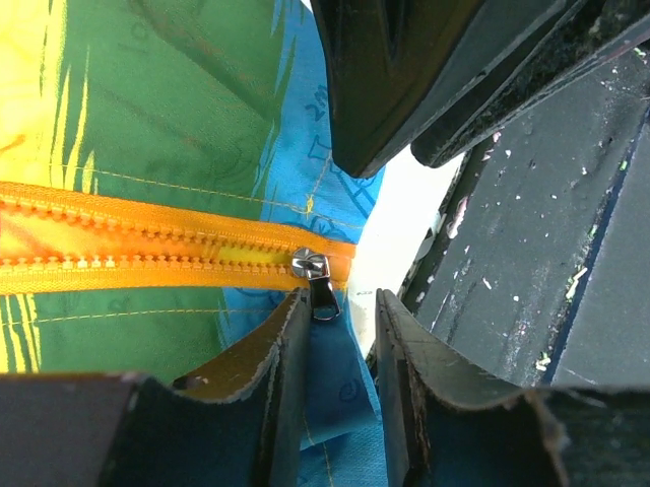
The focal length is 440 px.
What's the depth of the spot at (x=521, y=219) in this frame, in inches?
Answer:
6.9 in from the camera.
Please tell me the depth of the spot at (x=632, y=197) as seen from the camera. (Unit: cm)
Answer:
Looks like 18.4 cm.
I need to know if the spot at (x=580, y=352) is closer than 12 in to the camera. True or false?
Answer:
true
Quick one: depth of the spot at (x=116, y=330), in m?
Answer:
About 0.123 m from the camera.
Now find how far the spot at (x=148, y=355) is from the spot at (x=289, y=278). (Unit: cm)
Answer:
Just about 4.8 cm.
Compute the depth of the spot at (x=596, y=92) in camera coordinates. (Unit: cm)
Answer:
Estimated at 19.2 cm.
